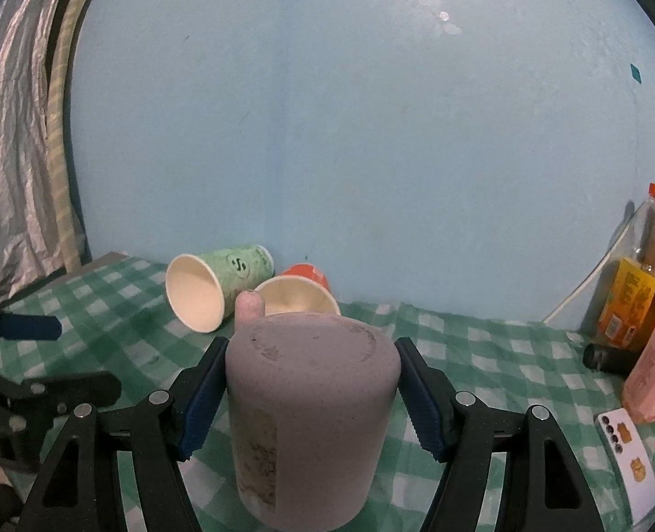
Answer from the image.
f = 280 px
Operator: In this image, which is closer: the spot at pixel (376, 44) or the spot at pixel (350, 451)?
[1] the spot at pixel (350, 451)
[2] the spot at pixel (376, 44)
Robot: [1]
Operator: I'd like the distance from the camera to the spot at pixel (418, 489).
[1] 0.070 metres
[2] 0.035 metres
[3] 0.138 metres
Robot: [3]
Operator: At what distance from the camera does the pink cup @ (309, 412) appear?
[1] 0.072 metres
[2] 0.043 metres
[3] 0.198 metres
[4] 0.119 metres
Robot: [1]
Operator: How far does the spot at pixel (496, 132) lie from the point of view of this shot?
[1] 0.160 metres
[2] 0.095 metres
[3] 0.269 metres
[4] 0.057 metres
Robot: [3]
